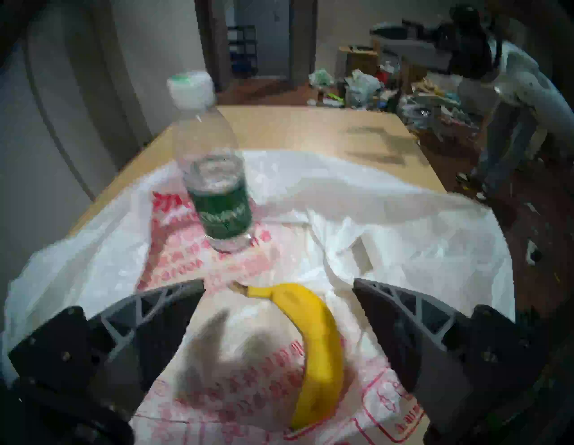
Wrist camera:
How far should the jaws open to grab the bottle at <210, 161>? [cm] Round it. Probably around 5cm.
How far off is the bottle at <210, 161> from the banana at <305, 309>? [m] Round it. About 0.15m apart.
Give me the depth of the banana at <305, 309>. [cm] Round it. About 19cm.
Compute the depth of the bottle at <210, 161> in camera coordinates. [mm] I'd estimate 175mm.
